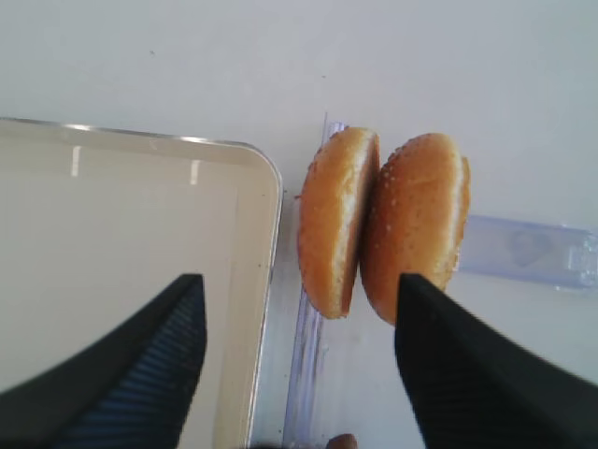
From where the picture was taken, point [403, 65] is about 28cm away.
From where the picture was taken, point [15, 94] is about 31cm away.
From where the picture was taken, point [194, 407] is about 29cm away.
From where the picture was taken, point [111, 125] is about 30cm away.
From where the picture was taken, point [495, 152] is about 27cm away.
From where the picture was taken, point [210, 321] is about 29cm away.
